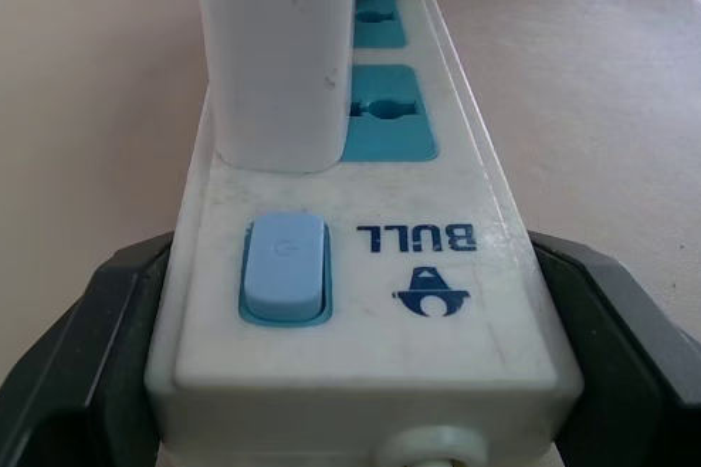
Of the blue switch at [285, 270] or the power strip at [402, 291], which one would someone be wrong to call the one on the right in this photo?
The blue switch.
If the image's left-right axis were kept as is, which side of the power strip at [402, 291] would the blue switch at [285, 270] be on: right or left?
Left.
